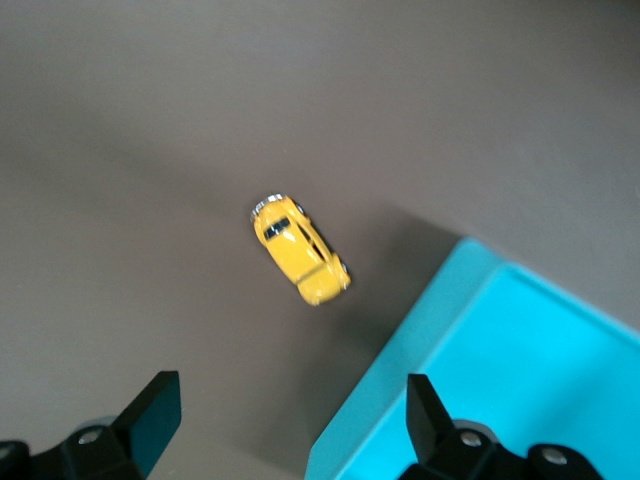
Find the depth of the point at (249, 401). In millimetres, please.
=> 409 millimetres.
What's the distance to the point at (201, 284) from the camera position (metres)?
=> 0.373 metres.
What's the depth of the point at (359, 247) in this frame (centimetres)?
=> 35.7 centimetres.
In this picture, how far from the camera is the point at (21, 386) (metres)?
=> 0.415 metres.
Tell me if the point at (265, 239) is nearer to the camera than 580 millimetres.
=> Yes.
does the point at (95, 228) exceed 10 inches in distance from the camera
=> Yes.
